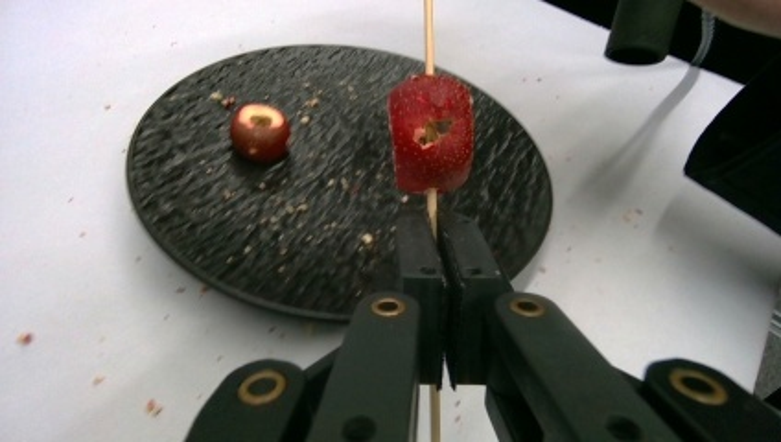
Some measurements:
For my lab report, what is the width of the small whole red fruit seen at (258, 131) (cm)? Approximately 2.8 cm.
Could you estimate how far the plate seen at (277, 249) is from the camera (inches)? Approximately 6.5 in.
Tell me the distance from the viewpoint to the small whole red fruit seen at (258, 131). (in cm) Approximately 19.4 cm.
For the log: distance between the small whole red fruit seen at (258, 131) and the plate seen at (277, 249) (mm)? Approximately 65 mm.
